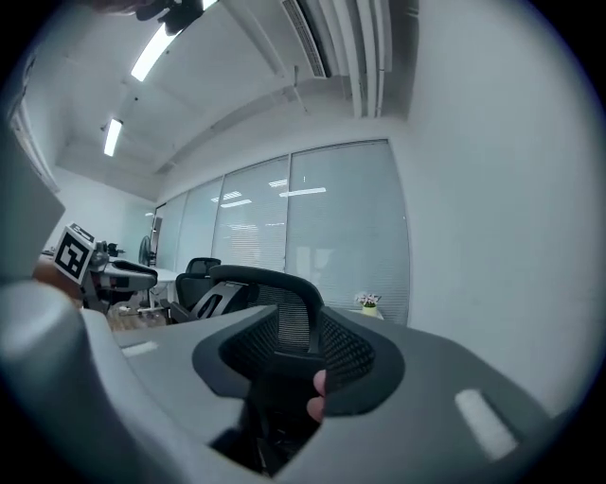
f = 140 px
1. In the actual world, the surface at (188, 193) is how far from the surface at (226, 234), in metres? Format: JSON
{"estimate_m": 1.444}
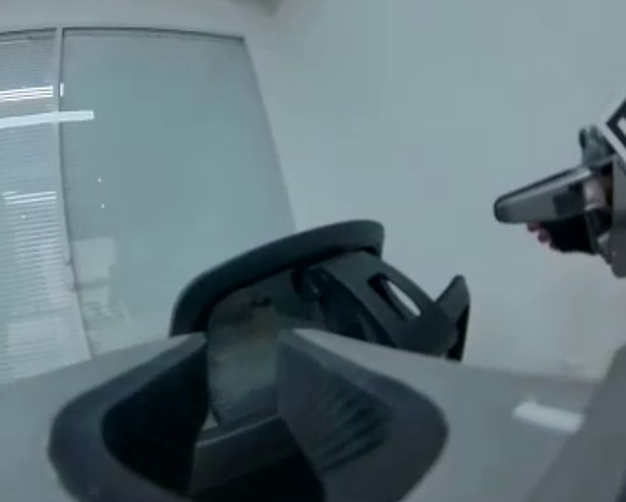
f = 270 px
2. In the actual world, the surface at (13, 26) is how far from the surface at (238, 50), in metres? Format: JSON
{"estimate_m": 1.214}
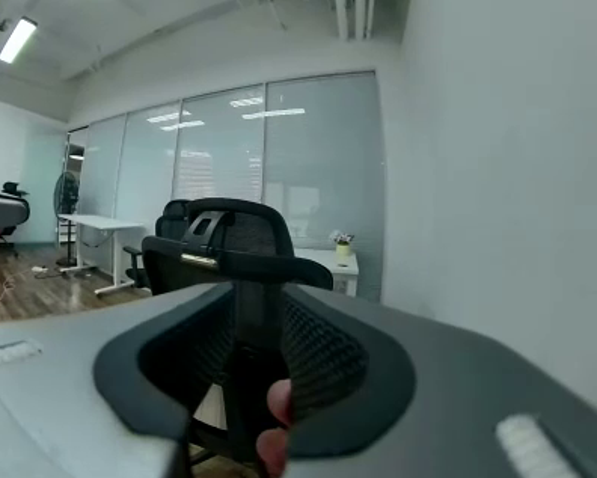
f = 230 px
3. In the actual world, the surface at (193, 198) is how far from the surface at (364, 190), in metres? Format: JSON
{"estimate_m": 1.605}
